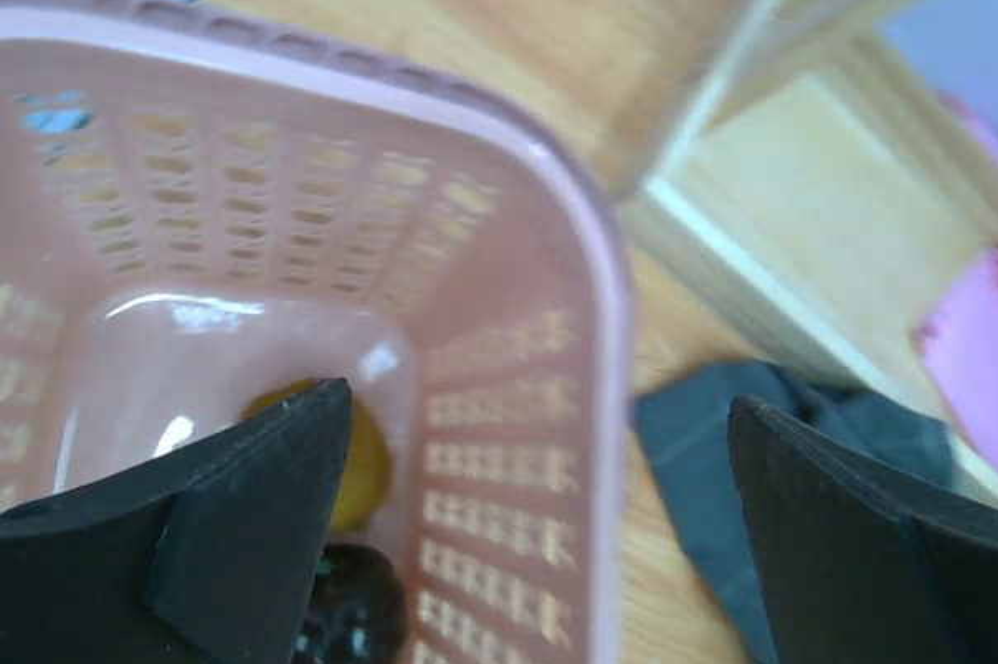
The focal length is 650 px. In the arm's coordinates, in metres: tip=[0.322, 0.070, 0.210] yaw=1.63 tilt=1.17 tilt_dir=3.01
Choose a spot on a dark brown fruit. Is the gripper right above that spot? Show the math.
Dark brown fruit: at (354, 631)
Where the gripper would land: (392, 439)
Error right in the picture ≈ -0.014 m
Error up in the picture ≈ -0.074 m
Picture right, in the arm's axes = (cos(yaw), sin(yaw)) = (cos(1.63), sin(1.63)) = (-0.059, 0.998)
Picture up, in the arm's axes = (-sin(yaw), cos(yaw)) = (-0.998, -0.059)
Move = error right × picture right + error up × picture up = -0.014 × (-0.059, 0.998) + (-0.074) × (-0.998, -0.059) = (0.075, -0.010) m
Target = tip + move = (0.322, 0.070) + (0.075, -0.010) = (0.397, 0.060) m
Length of the move = √(0.075² + (-0.010)²) = 0.076 m
Lined up (within 0.02 m)? 0.076 ≥ 0.02, so no
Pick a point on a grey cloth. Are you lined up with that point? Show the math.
Grey cloth: at (681, 420)
Where the gripper would land: (392, 439)
Error right in the picture ≈ 0.175 m
Error up in the picture ≈ 0.023 m
Picture right, in the arm's axes = (cos(yaw), sin(yaw)) = (cos(1.63), sin(1.63)) = (-0.059, 0.998)
Picture up, in the arm's axes = (-sin(yaw), cos(yaw)) = (-0.998, -0.059)
Move = error right × picture right + error up × picture up = 0.175 × (-0.059, 0.998) + 0.023 × (-0.998, -0.059) = (-0.033, 0.173) m
Target = tip + move = (0.322, 0.070) + (-0.033, 0.173) = (0.289, 0.243) m
Length of the move = √((-0.033)² + 0.173²) = 0.176 m
Lined up (within 0.02 m)? 0.176 ≥ 0.02, so no
